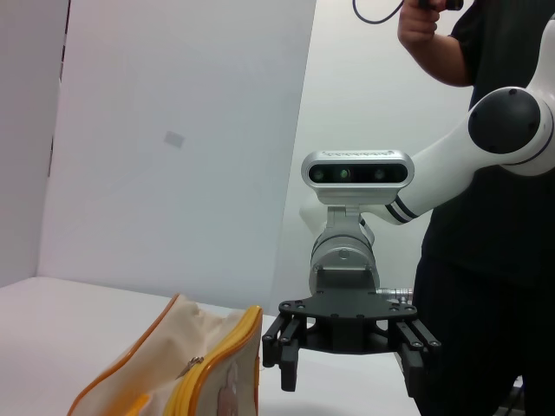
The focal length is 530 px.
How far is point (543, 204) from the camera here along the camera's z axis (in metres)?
0.754

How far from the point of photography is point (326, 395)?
59.1 centimetres

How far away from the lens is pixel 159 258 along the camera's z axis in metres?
0.910

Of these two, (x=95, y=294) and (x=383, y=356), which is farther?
(x=95, y=294)

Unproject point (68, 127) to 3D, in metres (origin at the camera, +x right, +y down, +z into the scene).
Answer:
(-0.342, -0.140, 0.899)

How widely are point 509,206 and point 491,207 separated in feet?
0.100

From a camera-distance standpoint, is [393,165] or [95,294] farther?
[95,294]

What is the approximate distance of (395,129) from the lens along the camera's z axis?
6.254 ft

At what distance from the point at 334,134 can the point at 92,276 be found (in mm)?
1194

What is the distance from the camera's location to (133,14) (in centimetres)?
88.3

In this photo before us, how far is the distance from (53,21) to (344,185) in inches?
25.17

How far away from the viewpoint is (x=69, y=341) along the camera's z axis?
2.080ft

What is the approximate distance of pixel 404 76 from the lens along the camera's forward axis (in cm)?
189.5

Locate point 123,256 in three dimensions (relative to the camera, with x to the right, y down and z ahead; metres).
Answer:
(-0.255, 0.079, 0.912)

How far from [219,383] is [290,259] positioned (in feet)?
4.667

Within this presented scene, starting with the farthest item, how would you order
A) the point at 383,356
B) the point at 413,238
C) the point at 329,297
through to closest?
1. the point at 413,238
2. the point at 383,356
3. the point at 329,297

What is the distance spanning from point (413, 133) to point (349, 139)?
230 mm

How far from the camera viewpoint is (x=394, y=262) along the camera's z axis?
2.068m

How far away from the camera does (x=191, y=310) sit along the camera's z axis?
1.368ft

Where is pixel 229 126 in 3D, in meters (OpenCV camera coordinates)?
(-0.072, -0.141, 0.892)

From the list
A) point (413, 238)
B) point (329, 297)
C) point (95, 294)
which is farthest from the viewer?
point (413, 238)

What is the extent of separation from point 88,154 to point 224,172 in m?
0.231

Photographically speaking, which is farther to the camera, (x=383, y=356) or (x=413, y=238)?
(x=413, y=238)
